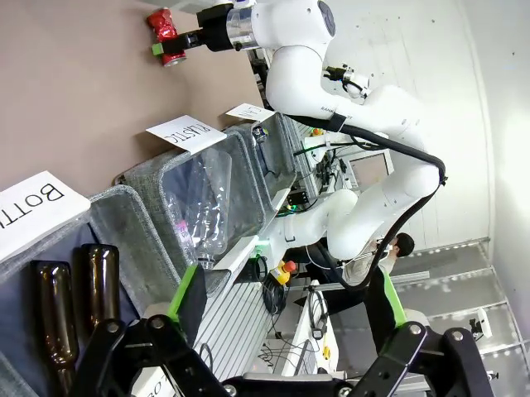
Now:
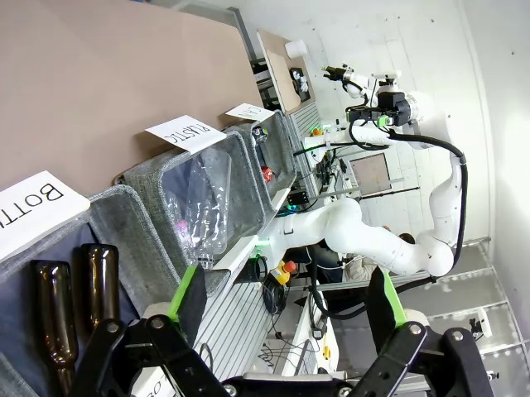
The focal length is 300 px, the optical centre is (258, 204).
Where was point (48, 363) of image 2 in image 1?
[48, 363]
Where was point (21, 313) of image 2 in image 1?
[21, 313]
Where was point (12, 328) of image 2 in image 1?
[13, 329]
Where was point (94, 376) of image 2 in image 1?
on the gripper
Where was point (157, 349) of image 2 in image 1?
on the gripper
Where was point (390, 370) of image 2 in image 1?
on the gripper
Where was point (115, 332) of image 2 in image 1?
on the gripper
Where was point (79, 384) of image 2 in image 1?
on the gripper
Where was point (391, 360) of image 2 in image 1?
on the gripper
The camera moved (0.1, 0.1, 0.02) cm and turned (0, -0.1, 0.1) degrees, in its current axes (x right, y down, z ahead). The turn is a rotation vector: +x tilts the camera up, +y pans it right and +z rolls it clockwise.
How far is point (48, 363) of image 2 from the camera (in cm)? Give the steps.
Same point in image 1: (48, 363)
Lens distortion: too large to triangulate
Estimated depth ≈ 25.8 cm
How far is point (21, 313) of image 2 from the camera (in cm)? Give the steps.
Same point in image 1: (21, 313)
Lens distortion: too large to triangulate
Estimated depth ≈ 25.6 cm
